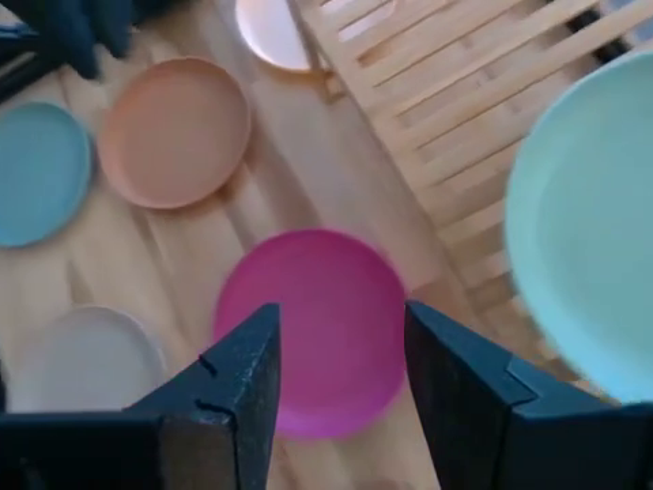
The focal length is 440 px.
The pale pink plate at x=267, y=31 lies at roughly 52.4 centimeters from the camera.
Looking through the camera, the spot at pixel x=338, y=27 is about 31.6 centimeters away.
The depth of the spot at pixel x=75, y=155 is 52.4 centimeters.
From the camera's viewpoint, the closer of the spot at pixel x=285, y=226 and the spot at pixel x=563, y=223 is the spot at pixel x=563, y=223.
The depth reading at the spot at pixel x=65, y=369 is 47.3 centimeters.
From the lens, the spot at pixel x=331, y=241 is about 44.0 centimeters away.
